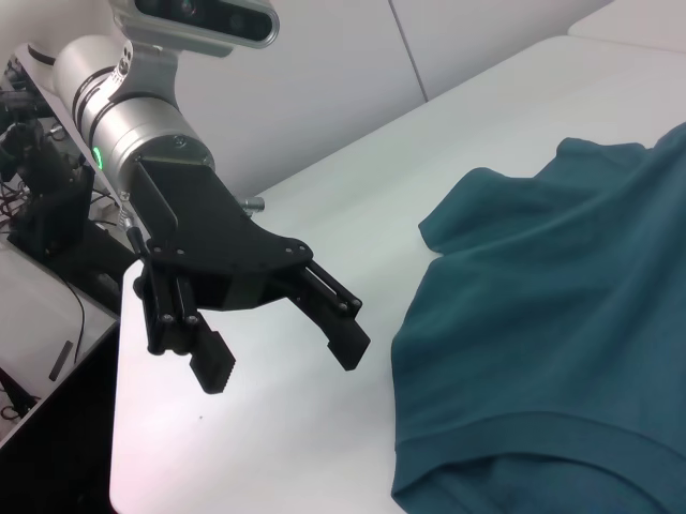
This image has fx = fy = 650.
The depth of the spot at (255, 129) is 79.3 cm.
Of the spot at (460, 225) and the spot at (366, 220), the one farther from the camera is the spot at (366, 220).
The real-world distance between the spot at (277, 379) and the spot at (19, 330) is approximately 155.5 cm.
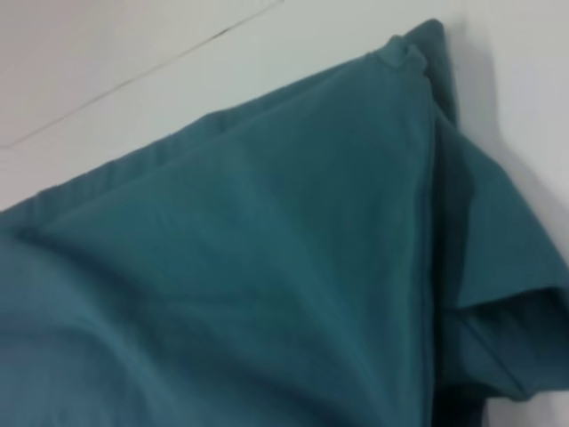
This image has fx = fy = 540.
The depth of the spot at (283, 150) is 30.1 cm.
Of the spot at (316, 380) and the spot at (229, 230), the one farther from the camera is the spot at (229, 230).
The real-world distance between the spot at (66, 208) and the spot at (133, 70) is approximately 12.5 cm.
